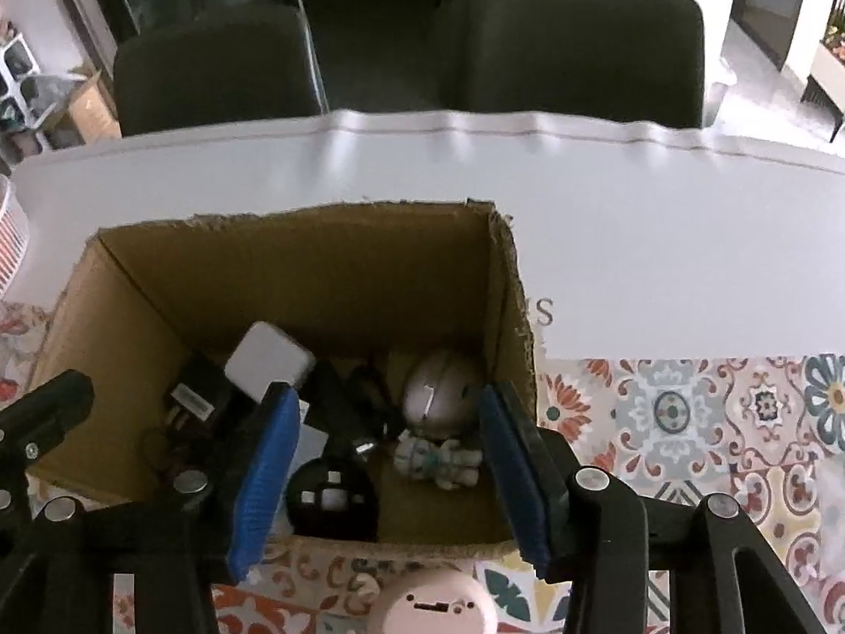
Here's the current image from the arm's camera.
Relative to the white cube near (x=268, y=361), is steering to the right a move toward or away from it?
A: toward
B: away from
B
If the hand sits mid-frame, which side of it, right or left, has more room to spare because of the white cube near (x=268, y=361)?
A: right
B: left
A
